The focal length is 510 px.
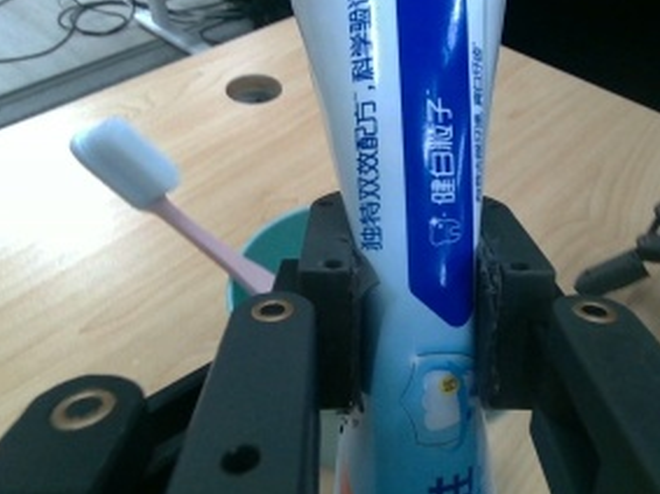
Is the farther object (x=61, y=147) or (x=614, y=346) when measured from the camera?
(x=61, y=147)

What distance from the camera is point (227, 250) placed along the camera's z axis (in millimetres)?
176

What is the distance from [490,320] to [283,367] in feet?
0.117

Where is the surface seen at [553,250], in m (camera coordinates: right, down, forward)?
(0.151, 0.002, 0.330)

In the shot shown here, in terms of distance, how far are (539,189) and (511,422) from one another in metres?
0.191

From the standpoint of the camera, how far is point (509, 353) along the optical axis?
0.081 metres

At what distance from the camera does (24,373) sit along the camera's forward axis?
0.269m

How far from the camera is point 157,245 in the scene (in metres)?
0.328

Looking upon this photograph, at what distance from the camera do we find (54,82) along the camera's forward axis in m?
1.461

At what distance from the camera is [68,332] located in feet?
0.937

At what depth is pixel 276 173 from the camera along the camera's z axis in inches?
14.82

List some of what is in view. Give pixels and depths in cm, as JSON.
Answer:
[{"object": "tube", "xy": [427, 182], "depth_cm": 8.4}]

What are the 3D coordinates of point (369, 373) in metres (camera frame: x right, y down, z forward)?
(0.007, 0.022, 0.089)

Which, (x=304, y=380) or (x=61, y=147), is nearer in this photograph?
(x=304, y=380)

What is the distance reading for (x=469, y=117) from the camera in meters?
0.083

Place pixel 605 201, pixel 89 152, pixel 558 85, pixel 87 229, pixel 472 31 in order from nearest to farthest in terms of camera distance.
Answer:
pixel 472 31, pixel 89 152, pixel 87 229, pixel 605 201, pixel 558 85

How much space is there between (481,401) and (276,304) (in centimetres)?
4.0

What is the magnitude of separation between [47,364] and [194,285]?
3.26 inches
